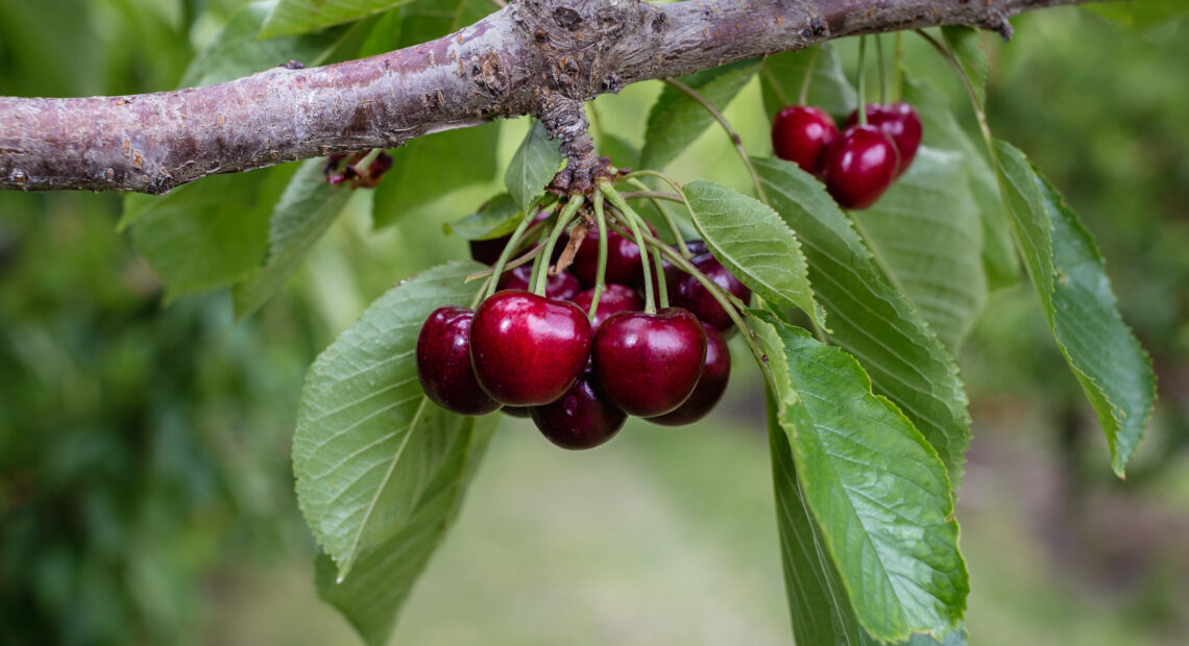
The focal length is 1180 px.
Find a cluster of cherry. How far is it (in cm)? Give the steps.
Position in the image: (583, 345)
Opposite edges: (418, 358), (732, 330)
Apparent span = sqrt((732 - 418)**2 + (358 - 330)**2) = 315 px
Actual span ~ 6.3 cm
Depth = focal length * actual span / apparent span = 1180 * 6.3 / 315 = 23.6 cm
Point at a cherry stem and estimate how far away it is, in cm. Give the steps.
Position in the image: (635, 234)
Opposite edges: (605, 179), (655, 313)
Apparent span = sqrt((655 - 605)**2 + (313 - 179)**2) = 143 px
Actual span ~ 2.9 cm
Depth = focal length * actual span / apparent span = 1180 * 2.9 / 143 = 23.9 cm
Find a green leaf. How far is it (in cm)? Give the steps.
Position in the image: (1078, 305)
Opposite edges: (1002, 142), (1138, 443)
Apparent span = sqrt((1138 - 1002)**2 + (443 - 142)**2) = 330 px
Actual span ~ 8.1 cm
Depth = focal length * actual span / apparent span = 1180 * 8.1 / 330 = 29.0 cm
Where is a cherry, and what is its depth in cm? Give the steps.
Position in the image: (528, 347)
Opposite edges: (471, 350), (590, 343)
Apparent span = sqrt((590 - 471)**2 + (350 - 343)**2) = 119 px
Actual span ~ 2.3 cm
Depth = focal length * actual span / apparent span = 1180 * 2.3 / 119 = 22.8 cm
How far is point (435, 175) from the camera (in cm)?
35.1
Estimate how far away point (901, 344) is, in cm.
25.6
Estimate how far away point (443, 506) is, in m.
0.317
